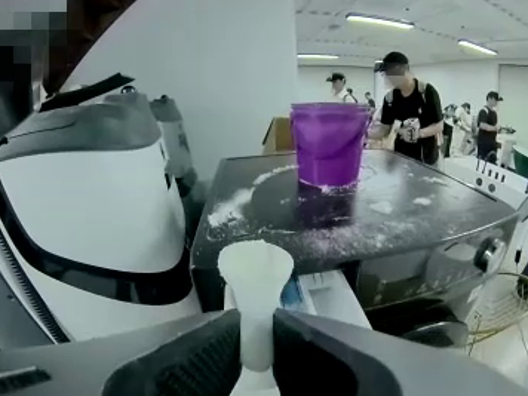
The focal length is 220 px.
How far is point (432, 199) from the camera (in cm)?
36.2
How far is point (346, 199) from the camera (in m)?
0.387
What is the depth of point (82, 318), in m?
0.382
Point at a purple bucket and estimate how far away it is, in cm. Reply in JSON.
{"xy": [325, 131], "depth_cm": 39.4}
